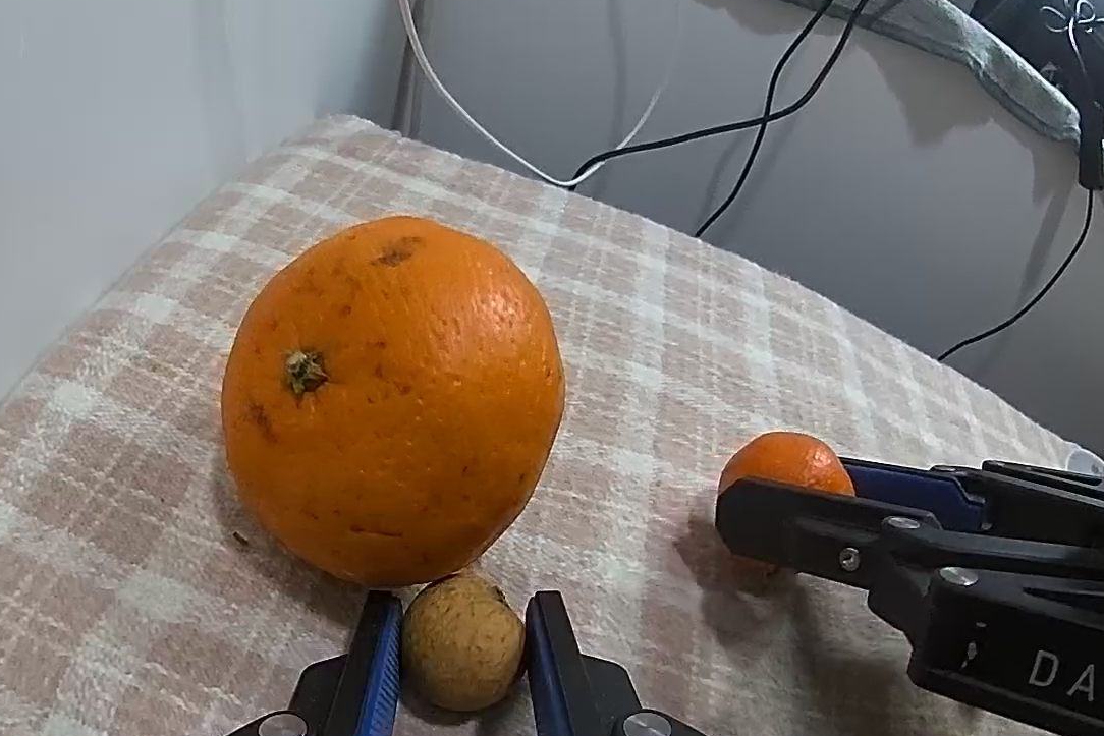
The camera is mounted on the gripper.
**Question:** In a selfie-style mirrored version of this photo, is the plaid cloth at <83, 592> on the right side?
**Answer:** yes

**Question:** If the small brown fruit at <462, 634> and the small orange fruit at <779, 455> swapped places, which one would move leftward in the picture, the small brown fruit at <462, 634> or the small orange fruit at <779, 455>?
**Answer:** the small orange fruit

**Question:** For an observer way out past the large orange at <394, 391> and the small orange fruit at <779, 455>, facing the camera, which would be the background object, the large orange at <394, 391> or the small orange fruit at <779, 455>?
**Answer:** the large orange

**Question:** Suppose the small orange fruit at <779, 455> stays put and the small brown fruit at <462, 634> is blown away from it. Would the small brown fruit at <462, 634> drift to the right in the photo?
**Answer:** no

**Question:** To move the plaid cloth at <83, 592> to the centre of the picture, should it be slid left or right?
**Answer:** right

